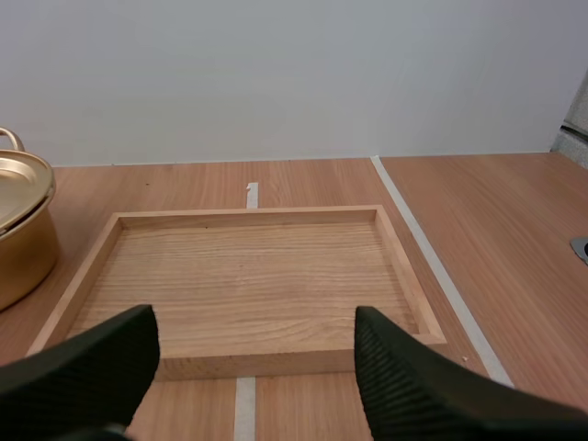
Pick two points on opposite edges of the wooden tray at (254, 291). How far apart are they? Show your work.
Physical size ≈ 26.1 cm
Edges: (60, 299), (420, 286)
Apparent size = √((420 − 60)² + (299 − 286)²) = 360 px
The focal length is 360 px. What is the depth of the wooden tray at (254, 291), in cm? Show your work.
Distance from the camera = focal length × physical size / apparent size = 360 × 26.1 / 360 = 26.1 cm
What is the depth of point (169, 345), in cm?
24.0
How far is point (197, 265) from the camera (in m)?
0.304
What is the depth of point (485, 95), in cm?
45.4
